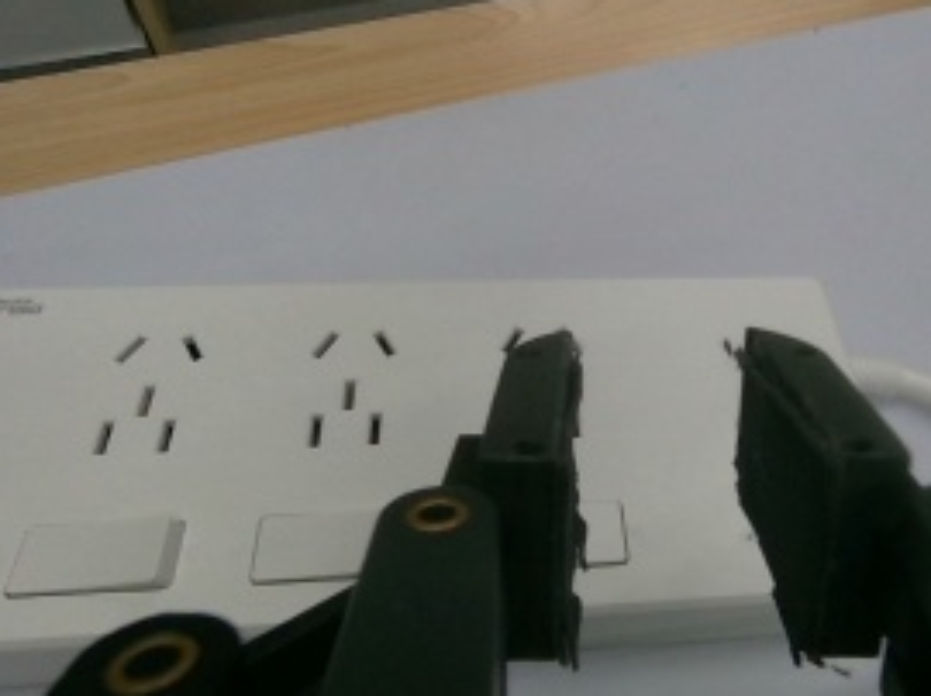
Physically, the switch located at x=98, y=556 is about 31 millimeters in length.
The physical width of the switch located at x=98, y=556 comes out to 13 millimeters.
